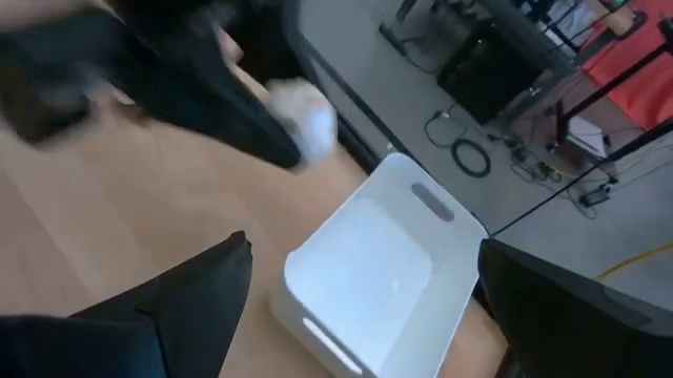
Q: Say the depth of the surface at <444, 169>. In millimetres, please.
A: 1871 millimetres
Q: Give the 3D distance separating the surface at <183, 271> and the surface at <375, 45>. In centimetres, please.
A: 240.0 centimetres
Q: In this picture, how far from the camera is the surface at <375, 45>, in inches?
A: 88.4 inches
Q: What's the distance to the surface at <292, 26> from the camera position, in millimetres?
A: 192 millimetres
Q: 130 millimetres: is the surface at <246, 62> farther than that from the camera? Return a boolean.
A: true
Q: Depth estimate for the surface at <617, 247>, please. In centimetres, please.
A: 222.3 centimetres
